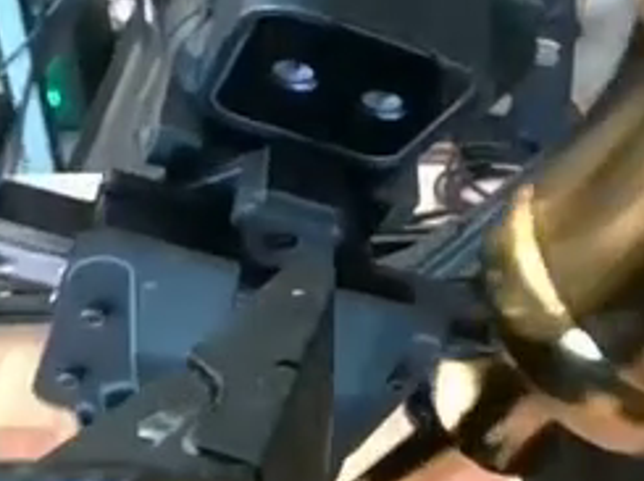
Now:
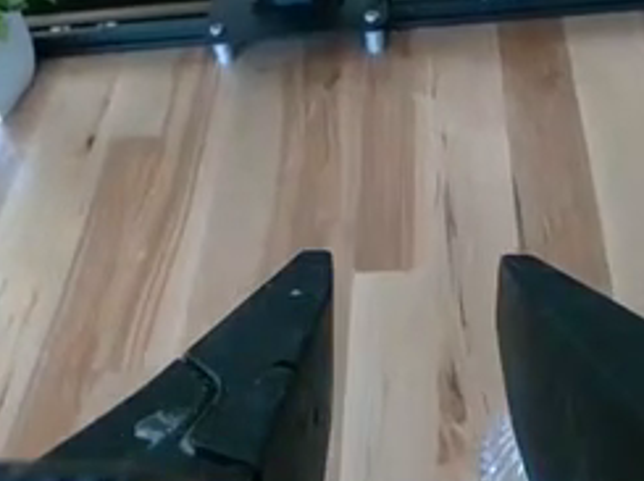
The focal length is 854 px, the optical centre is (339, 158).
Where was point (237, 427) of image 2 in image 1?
on the gripper
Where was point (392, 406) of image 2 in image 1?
out of view
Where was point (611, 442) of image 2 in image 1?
on the gripper
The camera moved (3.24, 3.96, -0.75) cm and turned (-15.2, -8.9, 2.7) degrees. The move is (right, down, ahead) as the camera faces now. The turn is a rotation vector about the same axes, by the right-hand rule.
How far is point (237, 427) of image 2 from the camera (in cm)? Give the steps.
Same point in image 1: it moves with the camera, so can't triangulate
Depth ≈ 6.3 cm
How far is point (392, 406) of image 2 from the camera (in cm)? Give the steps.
Same point in image 1: out of view, so can't triangulate
Depth ≈ 40.5 cm
